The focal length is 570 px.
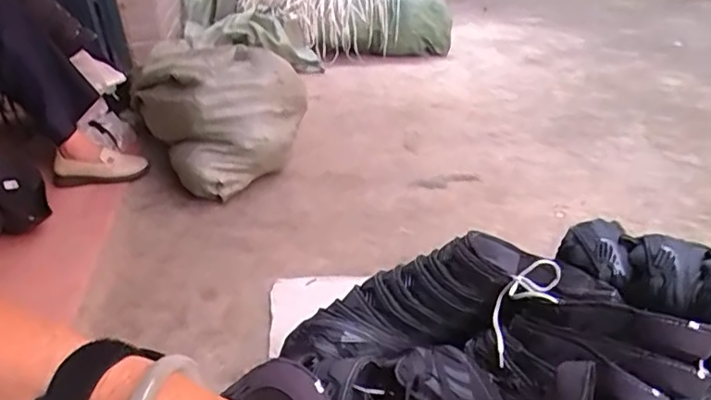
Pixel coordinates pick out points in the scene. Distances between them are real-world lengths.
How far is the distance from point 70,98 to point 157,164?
0.294 m

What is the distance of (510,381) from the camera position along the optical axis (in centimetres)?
71.1

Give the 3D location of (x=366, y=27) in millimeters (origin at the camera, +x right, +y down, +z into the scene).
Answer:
(53, -854, 2826)

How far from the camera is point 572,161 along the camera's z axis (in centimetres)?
167.9

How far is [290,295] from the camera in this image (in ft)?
3.714

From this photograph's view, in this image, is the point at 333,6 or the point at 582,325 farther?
the point at 333,6

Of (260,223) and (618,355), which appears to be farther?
(260,223)

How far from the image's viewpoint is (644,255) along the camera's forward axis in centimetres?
90.8

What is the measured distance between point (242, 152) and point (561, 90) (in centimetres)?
157.0

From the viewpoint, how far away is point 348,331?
851 millimetres

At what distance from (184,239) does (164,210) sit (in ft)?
0.582

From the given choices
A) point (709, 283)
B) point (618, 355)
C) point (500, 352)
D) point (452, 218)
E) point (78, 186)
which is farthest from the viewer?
point (78, 186)

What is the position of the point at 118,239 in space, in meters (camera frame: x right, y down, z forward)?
(-0.580, 0.096, 1.402)

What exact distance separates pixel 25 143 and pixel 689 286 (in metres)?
1.719

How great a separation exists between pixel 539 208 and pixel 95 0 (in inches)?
77.13

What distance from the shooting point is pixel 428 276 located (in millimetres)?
868

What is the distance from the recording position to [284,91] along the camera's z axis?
5.058ft

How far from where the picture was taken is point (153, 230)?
56.11 inches

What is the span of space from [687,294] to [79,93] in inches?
61.76

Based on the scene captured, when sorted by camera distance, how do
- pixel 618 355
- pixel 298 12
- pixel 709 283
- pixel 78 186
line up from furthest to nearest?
pixel 298 12
pixel 78 186
pixel 709 283
pixel 618 355

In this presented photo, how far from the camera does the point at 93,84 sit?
165.7 cm

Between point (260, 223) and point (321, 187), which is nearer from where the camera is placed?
point (260, 223)

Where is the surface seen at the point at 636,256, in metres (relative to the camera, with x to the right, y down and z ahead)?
(0.449, 0.091, 0.913)
